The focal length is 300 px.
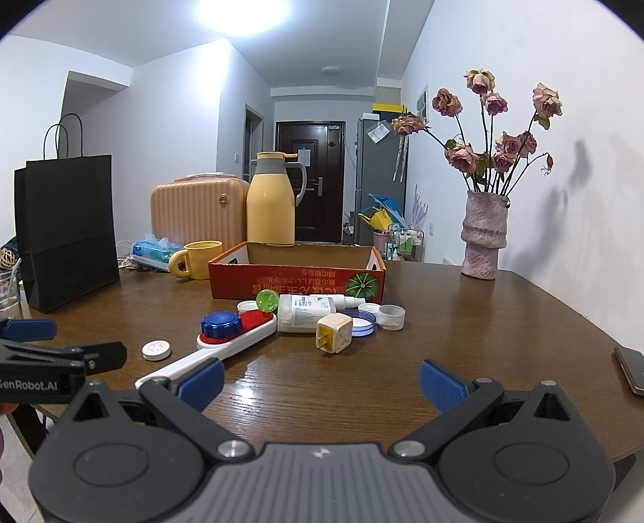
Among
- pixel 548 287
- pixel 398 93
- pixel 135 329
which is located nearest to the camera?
pixel 135 329

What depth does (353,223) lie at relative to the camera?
3.704 m

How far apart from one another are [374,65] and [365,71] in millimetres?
257

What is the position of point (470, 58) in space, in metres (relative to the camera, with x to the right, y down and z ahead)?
(0.760, -1.201, 1.051)

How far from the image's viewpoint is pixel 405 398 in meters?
0.299

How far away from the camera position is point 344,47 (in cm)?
262.8

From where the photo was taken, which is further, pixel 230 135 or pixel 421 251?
pixel 230 135

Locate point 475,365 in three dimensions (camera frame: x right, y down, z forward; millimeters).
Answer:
(203, 100, 354)

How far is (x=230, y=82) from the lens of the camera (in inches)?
105.40

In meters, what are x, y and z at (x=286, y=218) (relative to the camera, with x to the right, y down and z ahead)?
(-0.100, -0.198, 0.804)

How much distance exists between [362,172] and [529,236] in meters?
2.577

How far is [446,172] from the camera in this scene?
5.606 feet

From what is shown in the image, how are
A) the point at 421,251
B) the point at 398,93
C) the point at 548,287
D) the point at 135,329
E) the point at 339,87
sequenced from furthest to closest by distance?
the point at 339,87 > the point at 398,93 > the point at 421,251 > the point at 548,287 > the point at 135,329

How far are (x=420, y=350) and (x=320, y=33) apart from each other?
3.398 m

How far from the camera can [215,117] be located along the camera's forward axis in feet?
8.444

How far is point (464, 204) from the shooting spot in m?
1.426

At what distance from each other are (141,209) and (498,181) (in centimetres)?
350.5

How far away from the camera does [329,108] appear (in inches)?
168.95

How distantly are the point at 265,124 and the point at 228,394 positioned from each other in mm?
4722

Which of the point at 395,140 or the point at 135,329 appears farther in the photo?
the point at 395,140

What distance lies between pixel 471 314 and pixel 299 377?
369 millimetres

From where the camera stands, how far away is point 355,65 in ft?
10.258

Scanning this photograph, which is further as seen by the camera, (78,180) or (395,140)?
(395,140)
